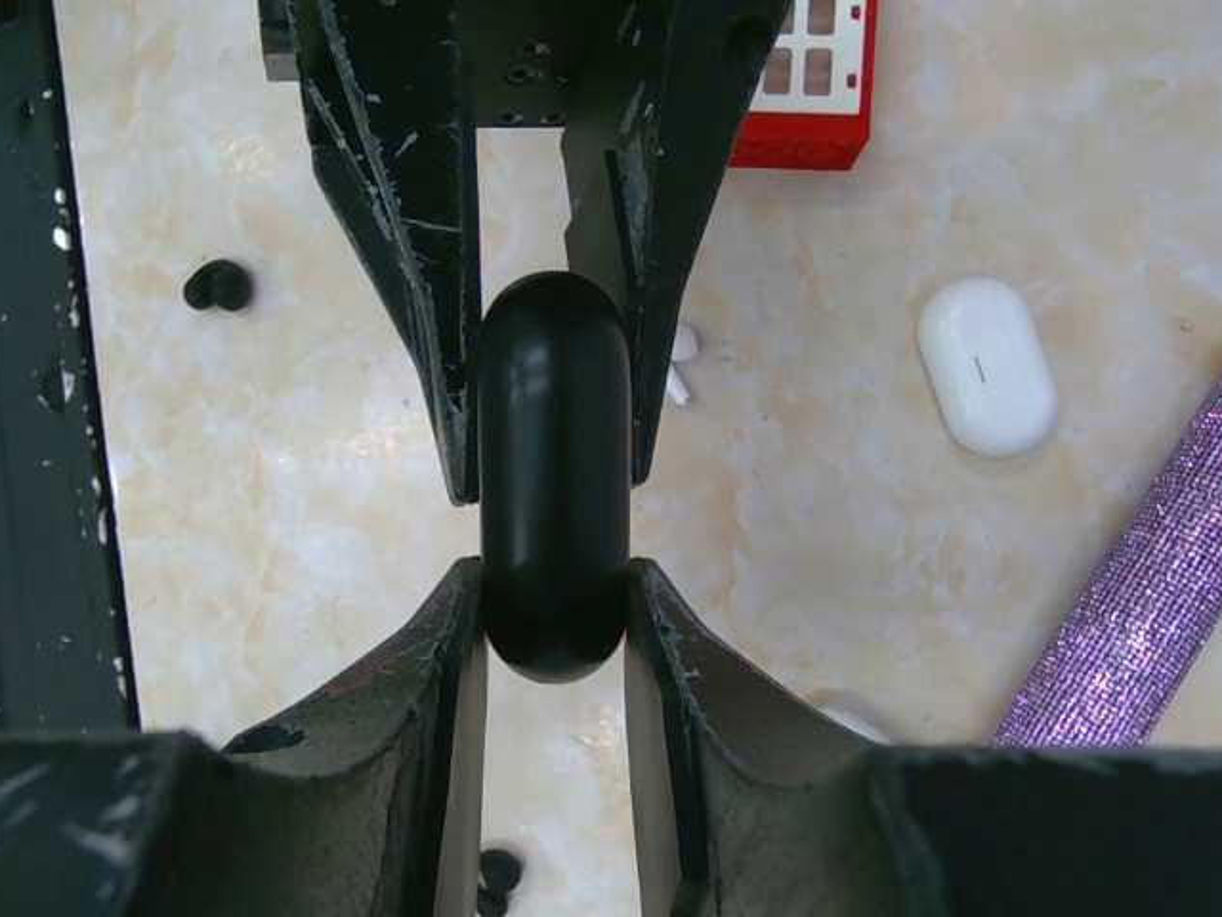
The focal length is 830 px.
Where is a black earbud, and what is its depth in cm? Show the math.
Location: (218, 289)
Endpoints: (186, 284), (252, 284)
Apparent span = 252 - 186 = 66 px
Actual span ≈ 2.7 cm
Depth = focal length · actual span / apparent span = 830 · 2.7 / 66 = 34.0 cm
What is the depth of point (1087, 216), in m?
0.314
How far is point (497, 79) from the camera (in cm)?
15.8
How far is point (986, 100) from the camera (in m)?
0.318
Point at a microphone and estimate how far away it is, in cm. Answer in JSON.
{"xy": [1188, 545], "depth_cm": 27.6}
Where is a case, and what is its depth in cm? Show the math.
Location: (984, 363)
Endpoints: (958, 280), (1016, 454)
Apparent span = √((1016 - 958)² + (454 - 280)²) = 183 px
Actual span ≈ 6.7 cm
Depth = focal length · actual span / apparent span = 830 · 6.7 / 183 = 30.4 cm
